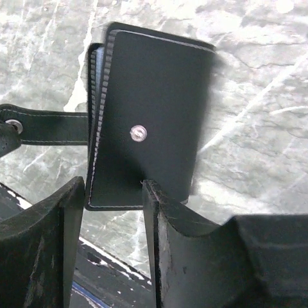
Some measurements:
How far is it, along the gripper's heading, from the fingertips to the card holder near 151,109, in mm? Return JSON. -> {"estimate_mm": 26}
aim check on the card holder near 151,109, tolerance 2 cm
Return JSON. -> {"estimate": false}
